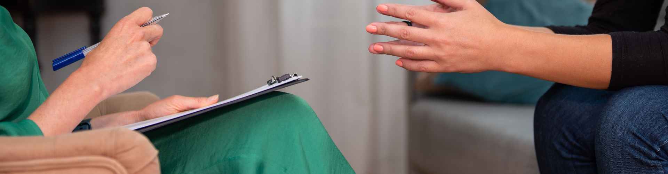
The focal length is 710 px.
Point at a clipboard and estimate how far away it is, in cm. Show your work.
Pixel: (228, 102)
Edge pixels: (125, 127), (307, 79)
Size in pixels = √((307 − 125)² + (127 − 79)²) = 188 px
Physical size ≈ 22.3 cm
Depth = focal length × physical size ÷ size in pixels = 710 × 22.3 ÷ 188 = 84.2 cm
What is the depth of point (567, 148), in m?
1.016
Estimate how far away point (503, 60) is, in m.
0.957
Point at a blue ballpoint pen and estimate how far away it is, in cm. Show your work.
Pixel: (88, 49)
Edge pixels: (53, 65), (168, 13)
Size in pixels = √((168 − 53)² + (65 − 13)²) = 126 px
Physical size ≈ 16.3 cm
Depth = focal length × physical size ÷ size in pixels = 710 × 16.3 ÷ 126 = 91.8 cm
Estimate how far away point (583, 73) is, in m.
0.947
